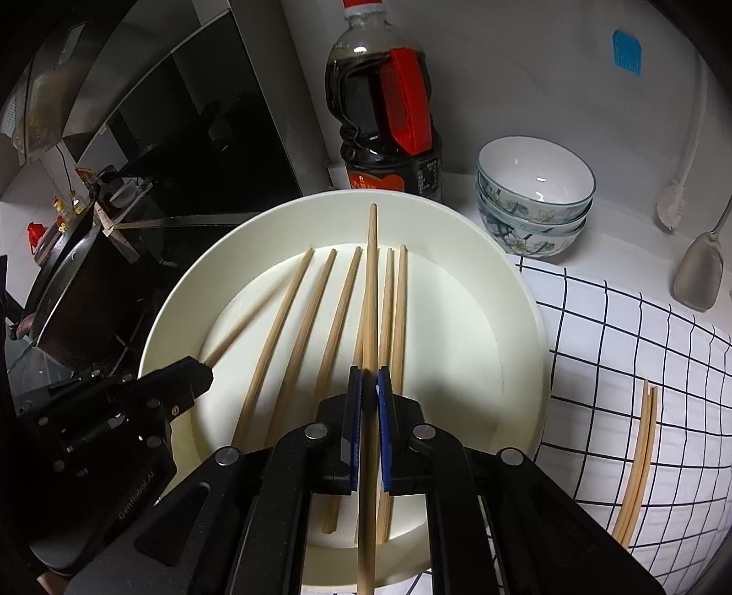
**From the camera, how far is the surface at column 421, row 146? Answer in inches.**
8.1 in

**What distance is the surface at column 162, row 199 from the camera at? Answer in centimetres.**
43.2 cm

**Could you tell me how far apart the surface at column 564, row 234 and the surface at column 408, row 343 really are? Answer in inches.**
6.6 in

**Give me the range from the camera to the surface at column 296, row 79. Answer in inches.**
9.5 in

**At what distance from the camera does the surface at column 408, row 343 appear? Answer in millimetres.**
206 mm

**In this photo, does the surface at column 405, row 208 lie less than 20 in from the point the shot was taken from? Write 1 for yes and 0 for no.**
1

